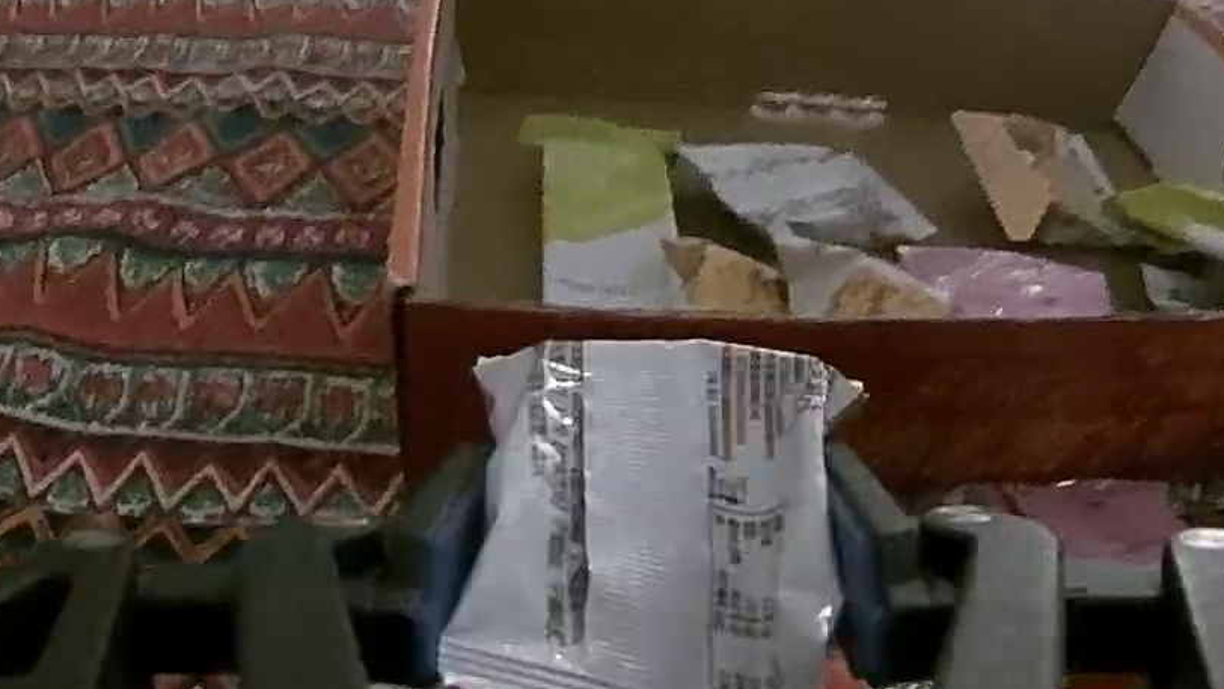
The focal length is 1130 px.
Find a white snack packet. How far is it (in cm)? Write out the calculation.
Location: (651, 581)
Opposite edges: (488, 528), (834, 572)
Size in pixels = √((834 - 488)² + (572 - 528)²) = 349 px
Real size ≈ 3.8 cm
Depth = focal length × real size / size in pixels = 1130 × 3.8 / 349 = 12.3 cm
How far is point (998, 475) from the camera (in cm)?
28.9
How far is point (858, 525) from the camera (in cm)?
11.5
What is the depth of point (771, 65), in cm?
46.9
